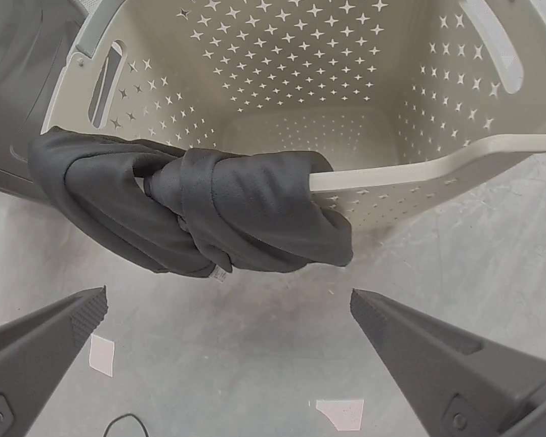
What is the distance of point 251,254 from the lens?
0.210 m

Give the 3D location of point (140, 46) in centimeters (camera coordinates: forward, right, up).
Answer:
(24.6, -15.7, 20.6)

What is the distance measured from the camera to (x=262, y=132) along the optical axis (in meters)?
0.498

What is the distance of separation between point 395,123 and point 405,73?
0.346ft

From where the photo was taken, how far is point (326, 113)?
47.9 cm

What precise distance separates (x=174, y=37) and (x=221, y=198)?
0.277 metres

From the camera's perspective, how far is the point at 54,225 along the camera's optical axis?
1.868 ft

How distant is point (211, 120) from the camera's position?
1.453ft

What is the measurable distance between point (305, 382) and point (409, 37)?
0.524 meters

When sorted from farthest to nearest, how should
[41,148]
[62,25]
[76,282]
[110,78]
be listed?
[76,282] > [62,25] > [110,78] > [41,148]

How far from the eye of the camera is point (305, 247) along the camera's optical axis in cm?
18.9

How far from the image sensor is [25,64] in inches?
9.50

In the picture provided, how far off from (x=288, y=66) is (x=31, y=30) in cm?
43.1

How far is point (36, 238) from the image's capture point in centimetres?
57.7

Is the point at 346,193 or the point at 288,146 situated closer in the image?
the point at 346,193

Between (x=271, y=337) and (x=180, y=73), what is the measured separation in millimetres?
446

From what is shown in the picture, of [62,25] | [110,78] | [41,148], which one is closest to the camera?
[41,148]

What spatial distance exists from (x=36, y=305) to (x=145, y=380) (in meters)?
0.398

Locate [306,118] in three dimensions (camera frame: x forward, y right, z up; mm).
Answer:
(485, 70, 190)

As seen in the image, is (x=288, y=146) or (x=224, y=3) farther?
(x=288, y=146)

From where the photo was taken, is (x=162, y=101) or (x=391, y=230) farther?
(x=391, y=230)

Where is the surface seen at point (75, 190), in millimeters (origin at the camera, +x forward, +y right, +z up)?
(136, -123, 13)

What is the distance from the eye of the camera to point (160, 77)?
0.295m
